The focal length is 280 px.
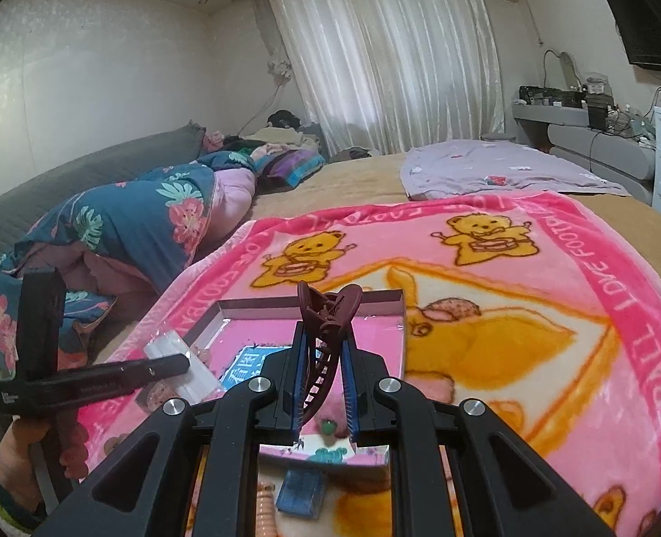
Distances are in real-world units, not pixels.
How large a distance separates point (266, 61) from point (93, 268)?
2.746 metres

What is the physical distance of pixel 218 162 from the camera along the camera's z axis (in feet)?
3.415

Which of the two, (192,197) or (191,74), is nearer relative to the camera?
(192,197)

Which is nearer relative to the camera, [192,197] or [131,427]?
[131,427]

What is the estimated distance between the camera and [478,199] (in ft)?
1.949

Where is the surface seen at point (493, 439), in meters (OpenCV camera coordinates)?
(0.044, 0.046, 0.054)

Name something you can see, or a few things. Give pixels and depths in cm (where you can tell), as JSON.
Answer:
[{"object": "coiled peach hair tie", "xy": [266, 515]}, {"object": "blue clip", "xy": [301, 492], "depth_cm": 16.2}, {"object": "floral quilt", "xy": [136, 219], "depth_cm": 49.3}, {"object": "tray", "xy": [385, 302], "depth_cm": 35.7}]

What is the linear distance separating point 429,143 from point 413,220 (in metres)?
2.191

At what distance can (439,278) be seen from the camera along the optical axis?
0.404 meters

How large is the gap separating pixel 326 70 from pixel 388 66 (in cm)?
60.5

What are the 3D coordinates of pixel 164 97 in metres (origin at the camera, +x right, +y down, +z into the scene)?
(-1.348, -1.397, 1.649)

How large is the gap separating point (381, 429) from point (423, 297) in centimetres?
33.6

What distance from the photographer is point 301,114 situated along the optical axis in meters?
2.508

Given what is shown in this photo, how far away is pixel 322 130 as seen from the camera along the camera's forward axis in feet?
8.173

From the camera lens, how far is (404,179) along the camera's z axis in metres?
0.961

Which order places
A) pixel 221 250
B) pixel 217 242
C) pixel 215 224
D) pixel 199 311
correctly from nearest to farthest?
pixel 199 311 → pixel 221 250 → pixel 215 224 → pixel 217 242

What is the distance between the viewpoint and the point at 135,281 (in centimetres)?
55.6

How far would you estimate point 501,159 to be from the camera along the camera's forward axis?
92.8 centimetres
